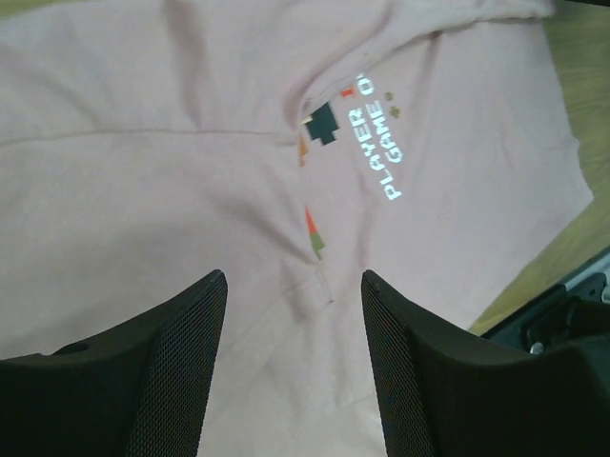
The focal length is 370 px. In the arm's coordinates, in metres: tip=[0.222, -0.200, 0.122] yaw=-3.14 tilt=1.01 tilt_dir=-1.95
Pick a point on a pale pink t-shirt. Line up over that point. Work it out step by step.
Pale pink t-shirt: pixel (153, 173)
Going straight down, the gripper lands at: (216, 267)
Offset right in the picture ≈ -0.038 m
Offset up in the picture ≈ 0.055 m
Picture right, in the arm's axes = (cos(yaw), sin(yaw)) = (cos(-3.14), sin(-3.14)) = (-1.000, -0.002)
Picture up, in the arm's axes = (-sin(yaw), cos(yaw)) = (0.002, -1.000)
Move = offset right · picture right + offset up · picture up = -0.038 · (-1.000, -0.002) + 0.055 · (0.002, -1.000) = (0.038, -0.055) m
Target = tip + move = (0.222, -0.200) + (0.038, -0.055) = (0.260, -0.255) m
Length of the move = √(0.038² + (-0.055)²) = 0.067 m
Lined up to begin with (within 0.02 m)? 0.067 ≥ 0.02, so no
